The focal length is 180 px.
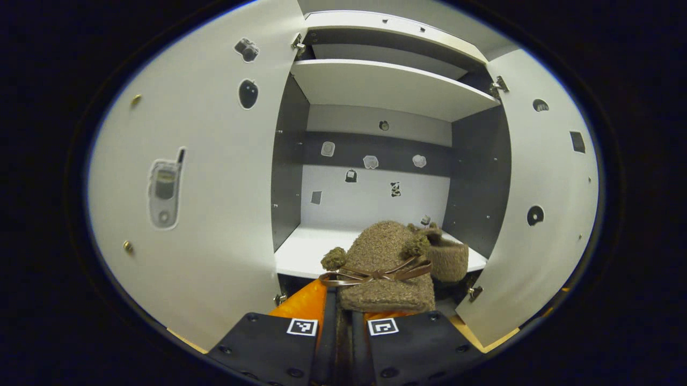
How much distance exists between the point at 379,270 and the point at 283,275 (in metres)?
0.27

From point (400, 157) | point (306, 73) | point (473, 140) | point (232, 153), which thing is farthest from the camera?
point (400, 157)

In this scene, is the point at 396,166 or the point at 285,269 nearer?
the point at 285,269

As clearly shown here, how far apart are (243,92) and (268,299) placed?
349mm

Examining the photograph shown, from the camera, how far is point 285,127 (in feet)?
1.06

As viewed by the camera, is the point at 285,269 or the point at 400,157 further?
the point at 400,157

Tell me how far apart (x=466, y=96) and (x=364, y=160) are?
1.211 ft

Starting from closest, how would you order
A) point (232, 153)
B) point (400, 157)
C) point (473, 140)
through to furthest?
point (232, 153), point (473, 140), point (400, 157)

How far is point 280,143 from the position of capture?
311 millimetres

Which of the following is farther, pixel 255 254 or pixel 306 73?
pixel 306 73

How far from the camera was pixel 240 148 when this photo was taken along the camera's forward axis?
0.16 meters

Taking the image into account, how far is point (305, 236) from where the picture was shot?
447 mm

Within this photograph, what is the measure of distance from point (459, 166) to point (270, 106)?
0.54 meters

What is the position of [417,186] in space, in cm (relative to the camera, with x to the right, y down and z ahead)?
(24.9, -3.9, 52.8)

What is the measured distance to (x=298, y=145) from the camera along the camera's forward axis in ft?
1.47

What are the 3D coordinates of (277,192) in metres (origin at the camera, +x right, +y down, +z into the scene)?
(-0.132, -0.009, 0.330)

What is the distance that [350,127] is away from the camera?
48.8 centimetres

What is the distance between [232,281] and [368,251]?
15.9 centimetres

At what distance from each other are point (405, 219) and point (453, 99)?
1.494ft

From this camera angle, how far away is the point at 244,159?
0.563 feet

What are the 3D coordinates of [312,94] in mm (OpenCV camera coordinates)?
(-84, -327, 397)

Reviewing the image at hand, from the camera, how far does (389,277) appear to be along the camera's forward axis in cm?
10.1

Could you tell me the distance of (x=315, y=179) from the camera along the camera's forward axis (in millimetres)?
534
